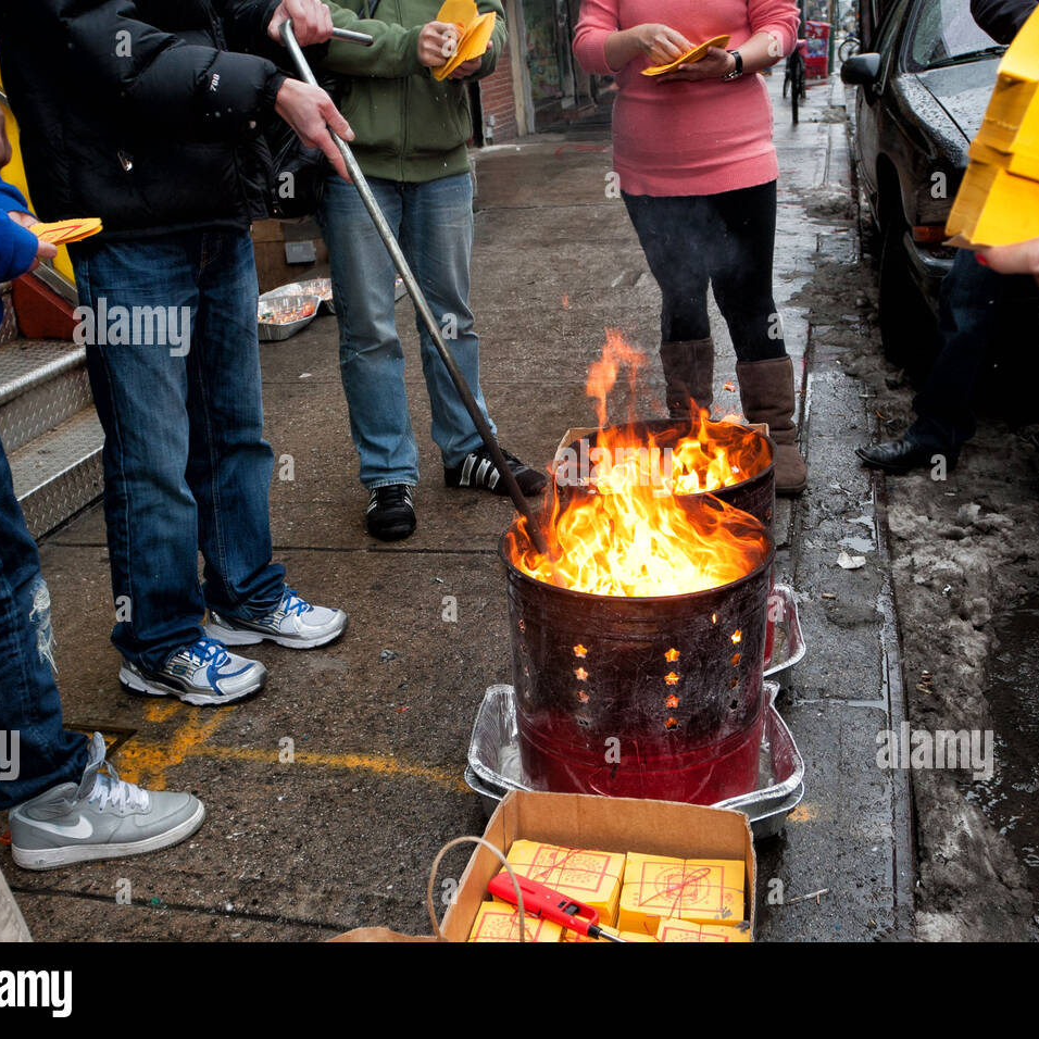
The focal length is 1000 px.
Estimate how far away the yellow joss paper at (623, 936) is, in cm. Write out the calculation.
Edges: (560, 935), (656, 938)
Physical size ≈ 20.6 cm
Size in pixels = √((656 − 560)² + (938 − 935)²) = 96 px
Distance = focal length × physical size ÷ size in pixels = 1000 × 20.6 ÷ 96 = 214.6 cm
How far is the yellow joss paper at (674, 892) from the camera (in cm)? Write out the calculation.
Edges: (620, 891), (744, 900)
Physical size ≈ 27.5 cm
Size in pixels = √((744 − 620)² + (900 − 891)²) = 124 px
Distance = focal length × physical size ÷ size in pixels = 1000 × 27.5 ÷ 124 = 221.8 cm
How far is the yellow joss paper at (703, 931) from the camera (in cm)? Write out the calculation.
Edges: (656, 930), (750, 930)
Physical size ≈ 19.7 cm
Size in pixels = 750 − 656 = 94 px
Distance = focal length × physical size ÷ size in pixels = 1000 × 19.7 ÷ 94 = 209.6 cm
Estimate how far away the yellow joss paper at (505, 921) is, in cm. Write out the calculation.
Edges: (470, 929), (563, 929)
Physical size ≈ 19.8 cm
Size in pixels = 563 − 470 = 93 px
Distance = focal length × physical size ÷ size in pixels = 1000 × 19.8 ÷ 93 = 212.9 cm
